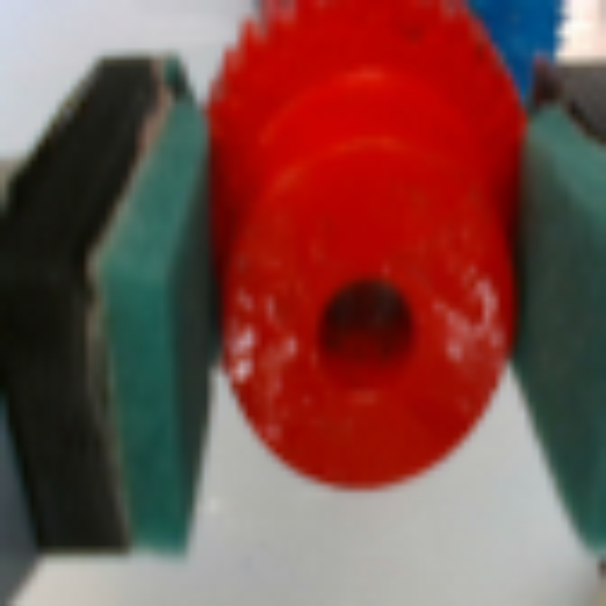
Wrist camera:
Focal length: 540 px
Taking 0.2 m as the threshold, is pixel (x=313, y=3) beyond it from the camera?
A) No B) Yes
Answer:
A
